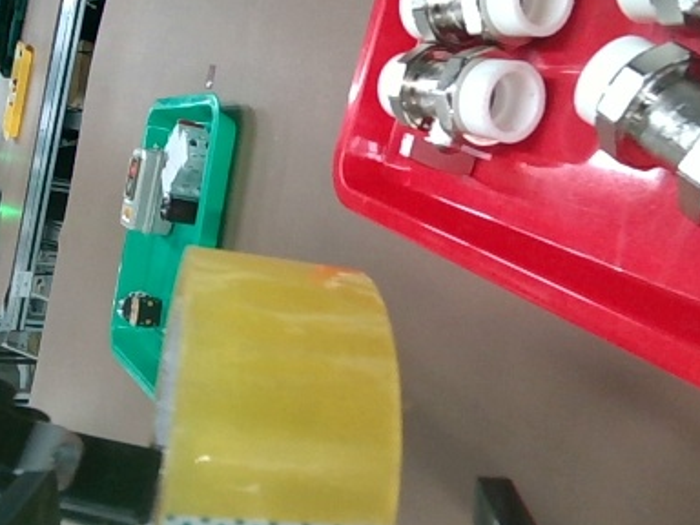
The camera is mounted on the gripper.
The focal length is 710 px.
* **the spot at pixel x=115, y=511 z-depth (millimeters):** 238
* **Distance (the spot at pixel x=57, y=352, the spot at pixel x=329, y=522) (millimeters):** 1285
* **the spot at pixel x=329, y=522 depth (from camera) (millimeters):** 208
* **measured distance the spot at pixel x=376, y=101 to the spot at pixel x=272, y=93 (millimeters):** 208
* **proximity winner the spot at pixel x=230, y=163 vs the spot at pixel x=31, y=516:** spot at pixel x=31, y=516
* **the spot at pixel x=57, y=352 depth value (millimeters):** 1357
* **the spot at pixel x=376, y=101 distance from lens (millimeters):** 485
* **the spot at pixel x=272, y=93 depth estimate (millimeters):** 665
